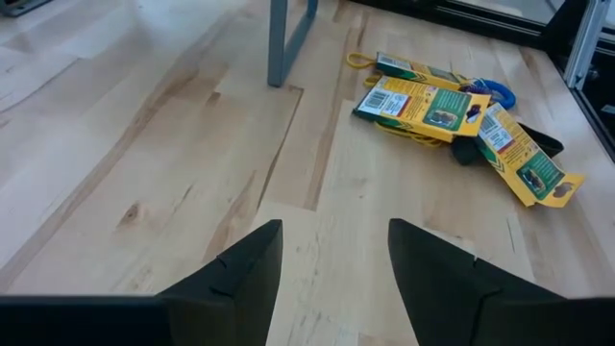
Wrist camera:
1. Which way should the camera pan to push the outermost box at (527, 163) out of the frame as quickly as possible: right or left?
left
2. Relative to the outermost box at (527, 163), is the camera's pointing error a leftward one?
yes
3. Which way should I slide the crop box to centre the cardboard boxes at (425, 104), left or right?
right
